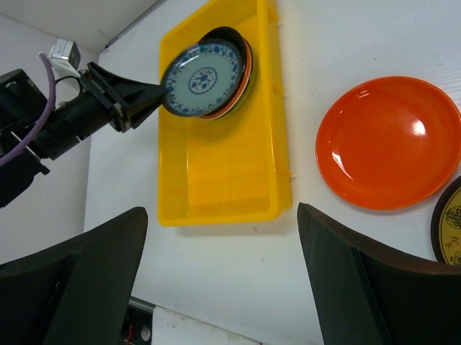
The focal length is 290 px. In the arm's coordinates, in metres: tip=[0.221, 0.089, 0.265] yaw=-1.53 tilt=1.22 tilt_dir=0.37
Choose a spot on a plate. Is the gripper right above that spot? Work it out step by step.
Plate: at (387, 147)
Where the gripper would land: (367, 225)
Gap right in the image ≈ 0.033 m
Gap up in the image ≈ 0.084 m
Image right, in the arm's axes = (cos(yaw), sin(yaw)) = (cos(-1.53), sin(-1.53)) = (0.041, -0.999)
Image up, in the arm's axes = (-sin(yaw), cos(yaw)) = (0.999, 0.041)
Move = gap right × image right + gap up × image up = 0.033 × (0.041, -0.999) + 0.084 × (0.999, 0.041) = (0.085, -0.030) m
Target = tip + move = (0.221, 0.089) + (0.085, -0.030) = (0.306, 0.059) m
Distance to move = √(0.085² + (-0.030)²) = 0.090 m
Lined up (within 0.02 m)? 0.090 ≥ 0.02, so no
